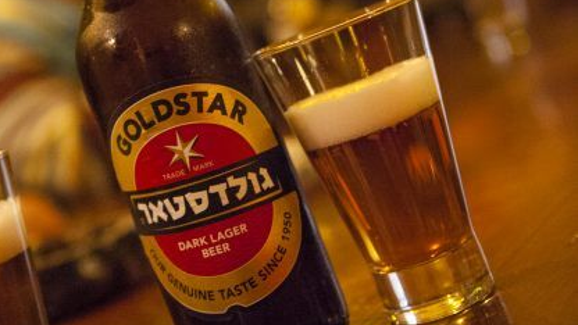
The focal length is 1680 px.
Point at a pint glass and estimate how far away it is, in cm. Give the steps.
Pixel: (385, 154)
Edges: (335, 27), (446, 313)
Size in pixels = sqrt((446 - 335)**2 + (313 - 27)**2) = 307 px
Real size ~ 12.8 cm
Distance from the camera = focal length * real size / size in pixels = 1680 * 12.8 / 307 = 70.0 cm
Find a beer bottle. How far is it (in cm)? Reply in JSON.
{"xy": [191, 131], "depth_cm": 69.3}
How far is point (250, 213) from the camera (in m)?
0.699
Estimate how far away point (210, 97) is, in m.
0.697
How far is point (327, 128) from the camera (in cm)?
70.3
